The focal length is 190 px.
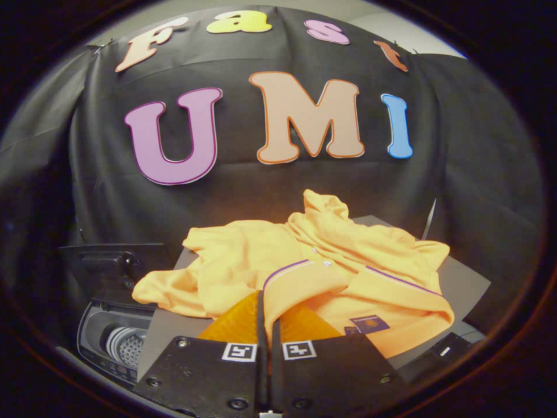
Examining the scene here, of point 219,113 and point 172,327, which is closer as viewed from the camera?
point 172,327

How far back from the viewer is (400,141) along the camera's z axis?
50.7cm

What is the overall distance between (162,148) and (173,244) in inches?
12.94

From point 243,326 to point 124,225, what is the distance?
610mm

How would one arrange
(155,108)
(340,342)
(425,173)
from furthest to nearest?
(425,173) → (155,108) → (340,342)

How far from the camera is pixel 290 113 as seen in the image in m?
0.417

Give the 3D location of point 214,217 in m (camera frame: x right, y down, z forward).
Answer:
(-0.178, 0.026, 0.509)

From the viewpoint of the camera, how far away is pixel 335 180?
0.512 meters

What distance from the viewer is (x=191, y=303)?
13.3 centimetres

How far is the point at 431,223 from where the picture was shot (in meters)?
0.736

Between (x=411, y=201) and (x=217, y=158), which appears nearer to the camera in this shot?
(x=217, y=158)

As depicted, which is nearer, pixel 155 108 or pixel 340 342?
pixel 340 342

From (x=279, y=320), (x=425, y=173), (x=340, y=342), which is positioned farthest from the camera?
(x=425, y=173)

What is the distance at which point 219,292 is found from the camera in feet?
0.444

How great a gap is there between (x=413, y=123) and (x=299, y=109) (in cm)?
46.3

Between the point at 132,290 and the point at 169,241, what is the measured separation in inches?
9.61

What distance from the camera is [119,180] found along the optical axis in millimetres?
424

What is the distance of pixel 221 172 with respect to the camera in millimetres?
466

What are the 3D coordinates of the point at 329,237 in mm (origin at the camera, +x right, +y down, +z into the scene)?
(59, 36, 210)

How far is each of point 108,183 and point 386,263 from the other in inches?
27.64

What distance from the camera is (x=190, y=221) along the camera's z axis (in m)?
0.504

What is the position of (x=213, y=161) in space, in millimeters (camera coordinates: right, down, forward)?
(-165, -140, 454)

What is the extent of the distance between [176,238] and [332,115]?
602mm
